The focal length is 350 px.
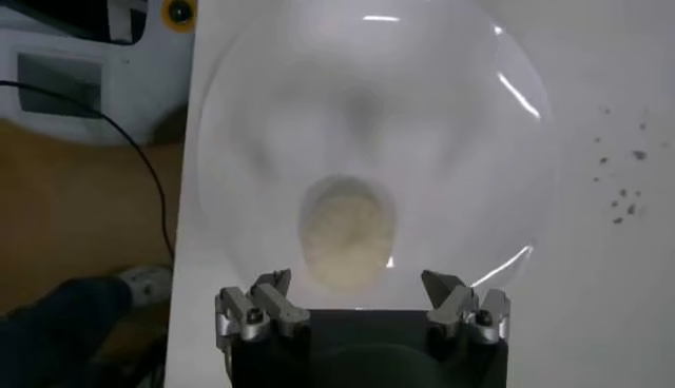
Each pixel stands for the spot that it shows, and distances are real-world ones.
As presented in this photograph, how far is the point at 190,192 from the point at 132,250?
90.3cm

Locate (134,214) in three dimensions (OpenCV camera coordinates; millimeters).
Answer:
(-621, 57, 1028)

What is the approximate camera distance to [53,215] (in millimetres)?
1005

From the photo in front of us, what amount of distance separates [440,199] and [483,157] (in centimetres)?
5.7

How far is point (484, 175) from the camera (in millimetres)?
327

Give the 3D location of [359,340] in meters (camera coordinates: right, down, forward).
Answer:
(0.007, 0.061, 0.147)

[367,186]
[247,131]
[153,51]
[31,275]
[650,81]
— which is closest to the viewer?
[247,131]

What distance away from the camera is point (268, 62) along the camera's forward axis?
0.937 feet

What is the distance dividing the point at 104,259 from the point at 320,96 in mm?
1041

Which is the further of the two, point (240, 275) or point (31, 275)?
point (31, 275)

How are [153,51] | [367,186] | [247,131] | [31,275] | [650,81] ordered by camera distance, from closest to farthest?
1. [247,131]
2. [367,186]
3. [650,81]
4. [153,51]
5. [31,275]

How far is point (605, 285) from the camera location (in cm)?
35.2

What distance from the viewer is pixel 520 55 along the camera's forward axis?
30.6cm

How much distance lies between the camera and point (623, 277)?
35.4cm

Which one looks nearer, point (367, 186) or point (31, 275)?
point (367, 186)

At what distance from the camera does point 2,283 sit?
1.00m

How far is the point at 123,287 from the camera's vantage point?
954 millimetres

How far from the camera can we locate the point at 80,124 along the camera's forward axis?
786mm

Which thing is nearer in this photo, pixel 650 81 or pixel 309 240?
pixel 309 240

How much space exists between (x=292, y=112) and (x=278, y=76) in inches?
1.24

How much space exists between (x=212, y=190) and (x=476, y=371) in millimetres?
238

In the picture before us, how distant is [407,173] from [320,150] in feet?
0.27

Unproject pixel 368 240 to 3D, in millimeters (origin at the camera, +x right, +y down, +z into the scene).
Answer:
(24, 39, 301)
